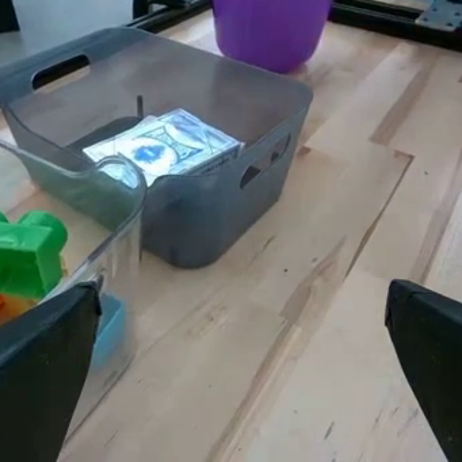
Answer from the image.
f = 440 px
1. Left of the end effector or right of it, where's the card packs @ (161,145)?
left
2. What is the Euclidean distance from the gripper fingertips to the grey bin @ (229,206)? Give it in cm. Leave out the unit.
15.2
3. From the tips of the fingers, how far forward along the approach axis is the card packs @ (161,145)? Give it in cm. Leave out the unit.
20.8
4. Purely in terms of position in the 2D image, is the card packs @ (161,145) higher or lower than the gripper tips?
higher
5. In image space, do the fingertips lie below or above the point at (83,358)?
above
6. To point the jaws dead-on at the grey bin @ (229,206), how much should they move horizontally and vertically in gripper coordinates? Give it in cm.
0.3 right / 2.4 down
